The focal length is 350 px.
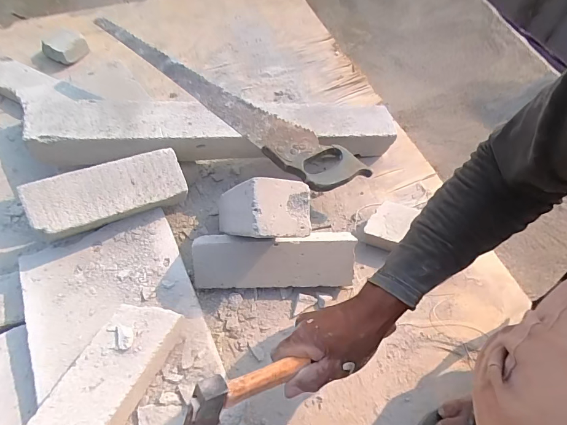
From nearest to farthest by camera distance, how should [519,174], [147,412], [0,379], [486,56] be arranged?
[519,174] → [147,412] → [0,379] → [486,56]

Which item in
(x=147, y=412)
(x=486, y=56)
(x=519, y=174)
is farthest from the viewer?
(x=486, y=56)

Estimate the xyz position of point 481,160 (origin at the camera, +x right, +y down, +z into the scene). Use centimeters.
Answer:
(19.9, -5.2, 35.3)

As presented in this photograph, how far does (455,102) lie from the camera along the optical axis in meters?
0.88

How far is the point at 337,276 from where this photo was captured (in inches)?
21.07

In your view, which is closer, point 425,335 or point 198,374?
point 198,374

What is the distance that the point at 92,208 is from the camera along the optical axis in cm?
47.5

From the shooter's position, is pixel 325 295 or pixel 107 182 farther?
pixel 325 295

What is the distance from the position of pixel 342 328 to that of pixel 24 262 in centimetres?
43.8

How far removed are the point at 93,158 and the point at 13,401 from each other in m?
0.34

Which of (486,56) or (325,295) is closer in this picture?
(325,295)

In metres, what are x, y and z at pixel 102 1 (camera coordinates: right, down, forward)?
(-0.587, -0.683, 1.144)

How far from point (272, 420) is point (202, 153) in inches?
16.33

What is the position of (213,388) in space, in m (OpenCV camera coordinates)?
(-0.058, 0.146, 0.292)

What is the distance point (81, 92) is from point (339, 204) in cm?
53.7

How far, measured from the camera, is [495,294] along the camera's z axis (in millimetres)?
578

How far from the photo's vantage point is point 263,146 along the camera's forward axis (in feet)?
1.85

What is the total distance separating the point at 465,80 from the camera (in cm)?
92.9

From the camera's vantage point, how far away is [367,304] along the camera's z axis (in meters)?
0.36

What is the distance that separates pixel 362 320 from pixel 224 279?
0.24 metres

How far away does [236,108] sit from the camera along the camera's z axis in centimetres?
59.6

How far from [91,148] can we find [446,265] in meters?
0.51

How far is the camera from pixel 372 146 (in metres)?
0.67
